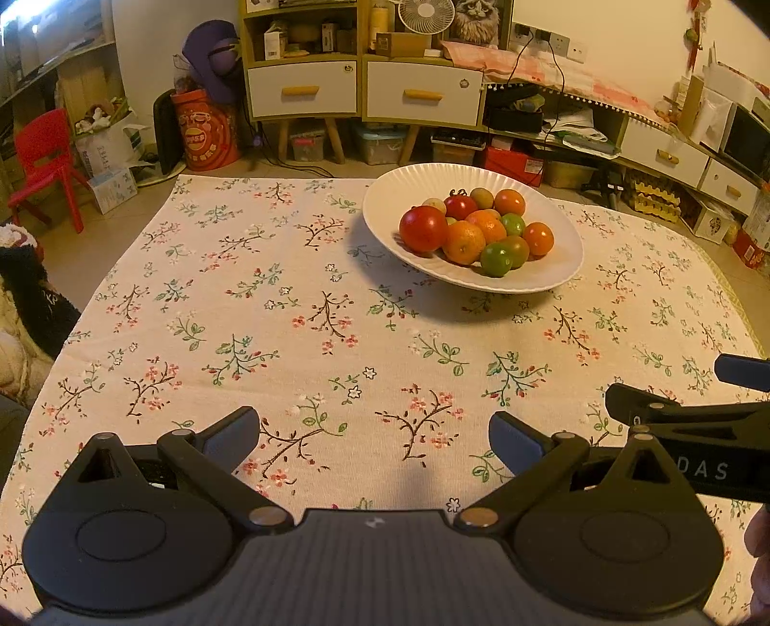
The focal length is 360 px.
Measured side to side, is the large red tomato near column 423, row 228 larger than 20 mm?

yes

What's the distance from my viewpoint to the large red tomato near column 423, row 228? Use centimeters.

I'd estimate 26.3 cm.

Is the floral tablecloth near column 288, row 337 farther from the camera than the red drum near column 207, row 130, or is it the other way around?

The red drum is the more distant one.

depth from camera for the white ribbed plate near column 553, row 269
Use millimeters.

Around 274 mm.

